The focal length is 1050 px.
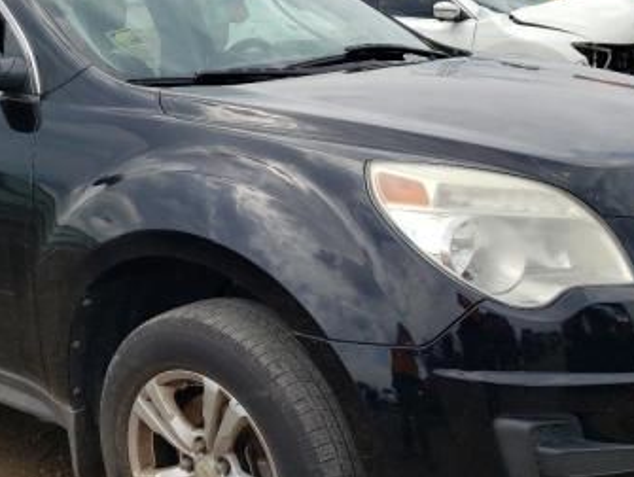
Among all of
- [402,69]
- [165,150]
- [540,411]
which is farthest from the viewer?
[402,69]

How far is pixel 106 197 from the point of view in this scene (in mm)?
2604

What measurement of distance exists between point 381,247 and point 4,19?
148 cm

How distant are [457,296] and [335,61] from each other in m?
1.34

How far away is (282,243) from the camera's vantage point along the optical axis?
7.47 feet

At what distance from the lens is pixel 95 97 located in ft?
9.02

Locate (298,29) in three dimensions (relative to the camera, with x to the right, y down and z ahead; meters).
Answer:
(-0.06, -0.68, 3.43)

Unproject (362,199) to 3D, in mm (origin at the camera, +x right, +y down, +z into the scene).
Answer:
(96, -82, 2235)

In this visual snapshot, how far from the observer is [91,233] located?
8.58ft

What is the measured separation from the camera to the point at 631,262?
2.17 meters

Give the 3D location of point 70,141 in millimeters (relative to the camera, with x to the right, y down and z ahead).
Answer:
(-650, -257, 2737)

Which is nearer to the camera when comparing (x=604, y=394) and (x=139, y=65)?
(x=604, y=394)

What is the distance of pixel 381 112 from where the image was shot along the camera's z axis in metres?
2.51

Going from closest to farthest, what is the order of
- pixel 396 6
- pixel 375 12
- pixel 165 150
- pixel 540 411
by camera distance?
pixel 540 411
pixel 165 150
pixel 375 12
pixel 396 6

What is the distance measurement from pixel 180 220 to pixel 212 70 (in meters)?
0.68

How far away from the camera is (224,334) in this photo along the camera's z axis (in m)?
2.38

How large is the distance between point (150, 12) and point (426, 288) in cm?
147

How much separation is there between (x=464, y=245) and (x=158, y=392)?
888 millimetres

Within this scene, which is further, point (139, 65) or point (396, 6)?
point (396, 6)

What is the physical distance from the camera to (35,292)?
2.82m

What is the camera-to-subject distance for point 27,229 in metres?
2.81

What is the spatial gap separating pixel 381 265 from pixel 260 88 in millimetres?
818

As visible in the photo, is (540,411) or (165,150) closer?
(540,411)
